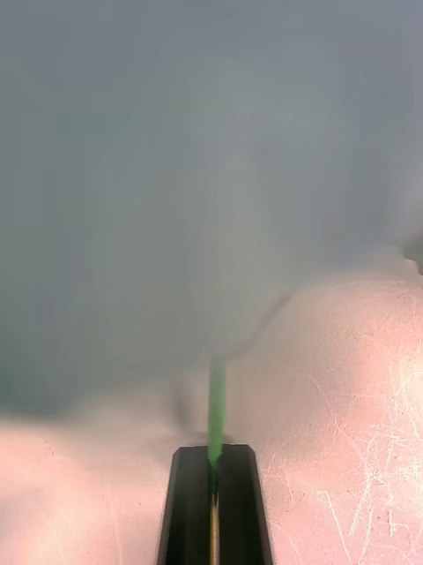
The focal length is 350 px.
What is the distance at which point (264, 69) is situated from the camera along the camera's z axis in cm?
8.8

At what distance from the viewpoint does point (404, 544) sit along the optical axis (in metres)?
0.103

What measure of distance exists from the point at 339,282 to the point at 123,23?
89 millimetres

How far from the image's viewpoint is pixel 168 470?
10.6 centimetres

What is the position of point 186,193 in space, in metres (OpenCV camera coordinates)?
(-0.006, -0.024, 0.094)

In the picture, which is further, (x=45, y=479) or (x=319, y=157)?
(x=45, y=479)

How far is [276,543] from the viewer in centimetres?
10.7

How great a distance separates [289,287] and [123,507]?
8.7 centimetres

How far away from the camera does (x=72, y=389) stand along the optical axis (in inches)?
4.15

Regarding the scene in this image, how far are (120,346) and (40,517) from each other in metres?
0.066

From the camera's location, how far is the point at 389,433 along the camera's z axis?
99 mm

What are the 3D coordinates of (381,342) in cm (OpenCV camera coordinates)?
(4.8, 1.6, 9.5)

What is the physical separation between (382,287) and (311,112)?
0.050m

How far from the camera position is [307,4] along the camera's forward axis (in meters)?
0.085

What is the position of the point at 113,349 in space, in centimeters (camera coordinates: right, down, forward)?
(-2.8, 1.9, 10.2)

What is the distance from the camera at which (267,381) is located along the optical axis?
3.92 inches

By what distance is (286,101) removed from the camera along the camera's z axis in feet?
0.291

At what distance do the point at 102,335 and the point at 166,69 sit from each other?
0.246 feet

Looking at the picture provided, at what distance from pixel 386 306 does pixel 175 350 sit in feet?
0.196
